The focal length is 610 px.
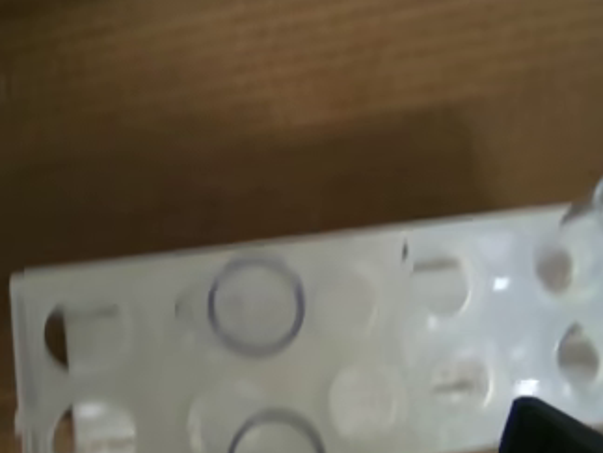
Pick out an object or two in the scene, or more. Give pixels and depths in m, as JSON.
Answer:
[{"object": "test tubes", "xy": [257, 302], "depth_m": 0.141}, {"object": "rack", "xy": [363, 368], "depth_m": 0.146}]

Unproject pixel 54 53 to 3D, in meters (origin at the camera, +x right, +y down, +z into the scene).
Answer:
(-0.101, -0.071, 0.233)

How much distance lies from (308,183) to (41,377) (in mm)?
142

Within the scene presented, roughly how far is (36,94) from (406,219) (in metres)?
0.158

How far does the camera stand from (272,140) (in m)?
0.246

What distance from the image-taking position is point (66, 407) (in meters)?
0.128

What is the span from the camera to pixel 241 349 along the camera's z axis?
13.9 centimetres

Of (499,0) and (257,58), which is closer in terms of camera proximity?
(257,58)

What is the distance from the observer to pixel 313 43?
261mm

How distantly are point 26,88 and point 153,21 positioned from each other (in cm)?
6.0

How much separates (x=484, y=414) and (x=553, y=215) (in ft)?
0.172

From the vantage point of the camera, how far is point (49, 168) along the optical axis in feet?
0.731

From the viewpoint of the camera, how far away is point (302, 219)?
242 millimetres

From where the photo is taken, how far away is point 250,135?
0.245 m

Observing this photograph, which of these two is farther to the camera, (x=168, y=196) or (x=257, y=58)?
(x=257, y=58)

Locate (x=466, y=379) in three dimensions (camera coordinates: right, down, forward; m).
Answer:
(0.039, 0.037, 0.153)

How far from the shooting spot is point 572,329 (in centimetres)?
16.1

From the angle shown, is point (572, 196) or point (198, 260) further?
point (572, 196)
